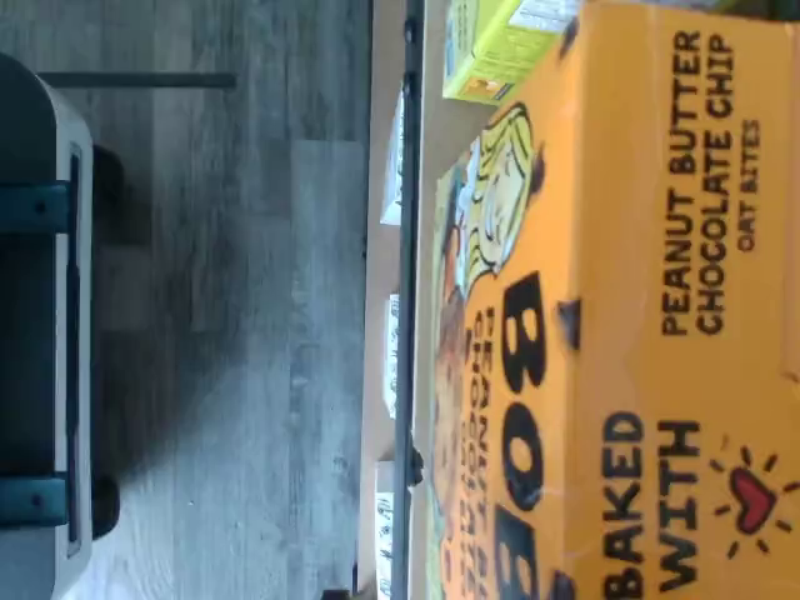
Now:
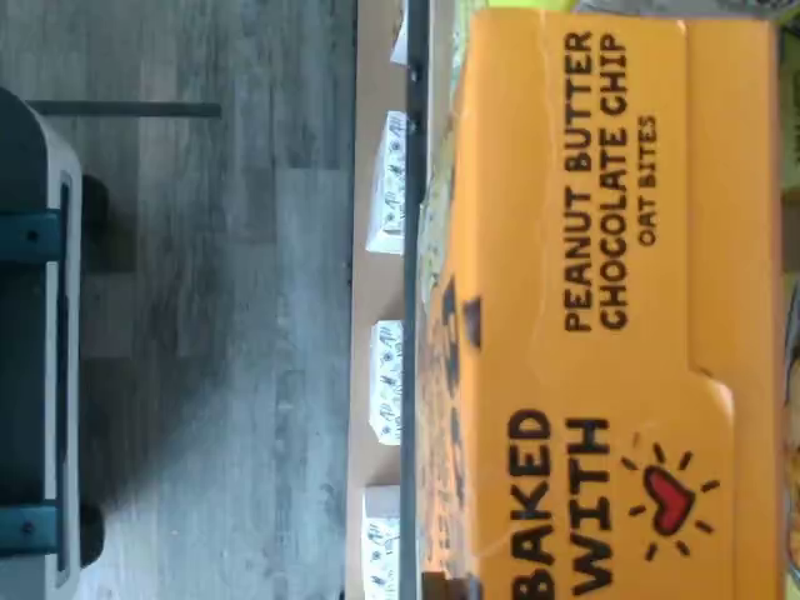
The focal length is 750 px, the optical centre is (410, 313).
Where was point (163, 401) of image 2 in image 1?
[178, 374]
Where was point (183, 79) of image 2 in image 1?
[197, 49]
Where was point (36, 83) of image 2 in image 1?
[51, 54]
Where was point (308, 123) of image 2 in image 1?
[323, 93]
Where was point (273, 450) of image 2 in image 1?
[287, 424]
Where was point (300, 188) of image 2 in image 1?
[315, 160]
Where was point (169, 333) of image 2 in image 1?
[184, 306]
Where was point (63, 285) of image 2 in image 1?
[73, 258]
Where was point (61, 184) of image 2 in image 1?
[71, 155]
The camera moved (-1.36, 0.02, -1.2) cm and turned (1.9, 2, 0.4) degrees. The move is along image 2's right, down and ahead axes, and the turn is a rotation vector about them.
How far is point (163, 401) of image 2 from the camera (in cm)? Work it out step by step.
Same point in image 1: (178, 374)
Lens distortion: small
With the camera's turn undone = (178, 374) rotated by (-1.9, -2, -0.4) degrees = (149, 402)
Parallax in x = 149 - 163 = -14 px
Pixels from centre = 149 - 410 = -261 px
Depth = (focal length * move right - pixels from centre * move ahead) / parallax = (750 * (-1.36) - (-261) * (-1.2)) / (-14) = (-1020 - 313.2) / (-14) = -1333.2 / (-14) = 95.2 cm
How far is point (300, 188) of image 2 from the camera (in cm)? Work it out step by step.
Same point in image 1: (315, 160)
Lens distortion: small
With the camera's turn undone = (315, 160) rotated by (-1.9, -2, -0.4) degrees = (288, 186)
Parallax in x = 288 - 300 = -12 px
Pixels from centre = 288 - 410 = -122 px
Depth = (focal length * move right - pixels from centre * move ahead) / parallax = (750 * (-1.36) - (-122) * (-1.2)) / (-12) = (-1020 - 146.4) / (-12) = -1166.4 / (-12) = 97.2 cm
